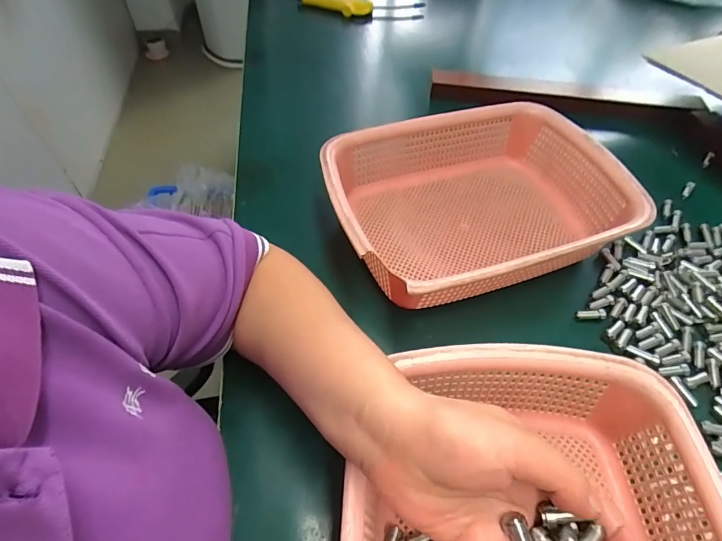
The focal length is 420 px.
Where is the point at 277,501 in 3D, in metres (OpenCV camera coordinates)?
(-0.060, 0.166, 0.301)

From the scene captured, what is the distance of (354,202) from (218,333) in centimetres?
25.5

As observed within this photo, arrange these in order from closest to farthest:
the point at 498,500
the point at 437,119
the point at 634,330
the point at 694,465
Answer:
the point at 498,500 → the point at 694,465 → the point at 634,330 → the point at 437,119

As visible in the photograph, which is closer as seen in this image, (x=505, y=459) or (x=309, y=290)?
(x=505, y=459)

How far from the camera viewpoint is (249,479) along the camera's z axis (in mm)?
313

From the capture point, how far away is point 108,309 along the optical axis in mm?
220

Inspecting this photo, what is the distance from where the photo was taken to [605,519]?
0.655ft

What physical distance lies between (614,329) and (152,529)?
39.3 cm

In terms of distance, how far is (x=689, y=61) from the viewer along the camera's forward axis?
584 mm

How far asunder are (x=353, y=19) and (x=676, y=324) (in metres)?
0.793

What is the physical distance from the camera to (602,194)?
439mm

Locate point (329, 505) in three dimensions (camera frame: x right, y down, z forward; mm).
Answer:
(-23, 169, 300)

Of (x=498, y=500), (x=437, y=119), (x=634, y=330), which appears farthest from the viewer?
(x=437, y=119)

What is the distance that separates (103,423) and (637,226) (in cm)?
42.7

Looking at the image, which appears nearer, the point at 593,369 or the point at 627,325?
the point at 593,369

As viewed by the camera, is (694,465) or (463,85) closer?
(694,465)

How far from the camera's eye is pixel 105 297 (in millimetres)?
219

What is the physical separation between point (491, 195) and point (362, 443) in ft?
1.289

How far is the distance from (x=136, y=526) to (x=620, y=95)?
74.4cm

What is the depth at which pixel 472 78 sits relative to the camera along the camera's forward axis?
0.659 m

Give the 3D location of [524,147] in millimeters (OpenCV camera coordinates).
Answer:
(195, -147, 501)

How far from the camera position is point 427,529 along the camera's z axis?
20.5 cm

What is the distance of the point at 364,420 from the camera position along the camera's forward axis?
0.215 metres
